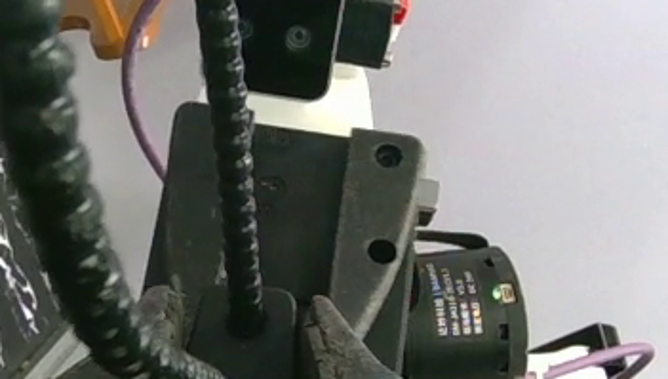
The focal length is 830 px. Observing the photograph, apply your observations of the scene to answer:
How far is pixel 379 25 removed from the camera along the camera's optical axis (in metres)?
0.255

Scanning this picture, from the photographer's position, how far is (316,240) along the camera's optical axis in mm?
228

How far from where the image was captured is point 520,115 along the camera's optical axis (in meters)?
0.736

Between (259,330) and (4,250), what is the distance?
0.540 metres

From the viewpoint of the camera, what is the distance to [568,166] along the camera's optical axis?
2.450 ft

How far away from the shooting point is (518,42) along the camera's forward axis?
28.27 inches

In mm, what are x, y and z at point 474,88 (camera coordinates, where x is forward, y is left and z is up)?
(734, -120, 87)

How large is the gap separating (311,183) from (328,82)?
0.042m

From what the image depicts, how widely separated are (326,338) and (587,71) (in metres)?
0.651

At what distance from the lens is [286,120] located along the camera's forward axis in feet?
0.870

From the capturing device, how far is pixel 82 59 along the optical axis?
0.741 meters

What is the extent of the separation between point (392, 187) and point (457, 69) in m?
0.525

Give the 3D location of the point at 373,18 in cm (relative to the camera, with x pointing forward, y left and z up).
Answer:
(25.3, -1.1, 5.2)

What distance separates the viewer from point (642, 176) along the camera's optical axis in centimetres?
74.5

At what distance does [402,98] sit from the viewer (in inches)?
29.16

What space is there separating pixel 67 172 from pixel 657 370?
83.1 centimetres

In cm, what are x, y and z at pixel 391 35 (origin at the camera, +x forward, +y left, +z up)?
(25.5, -1.7, 4.7)
